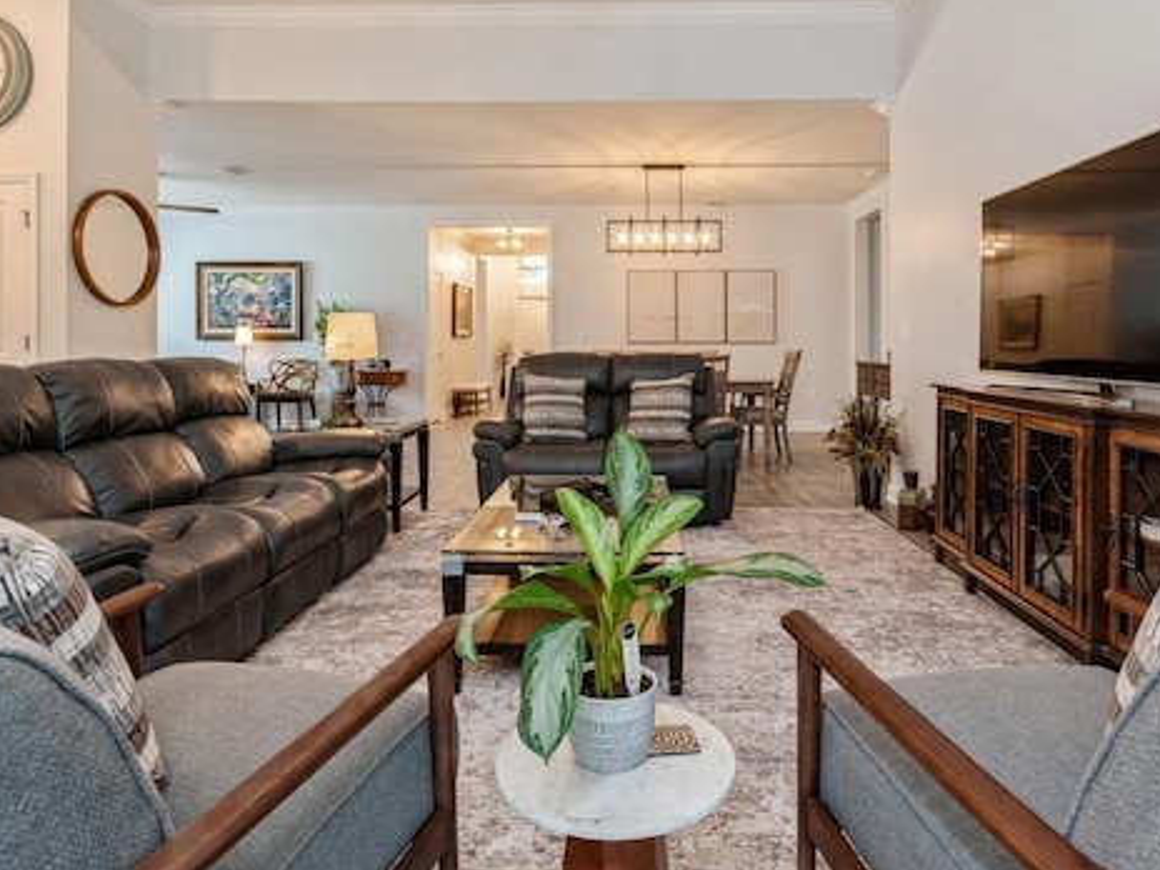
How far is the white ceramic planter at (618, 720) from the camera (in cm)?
105.2
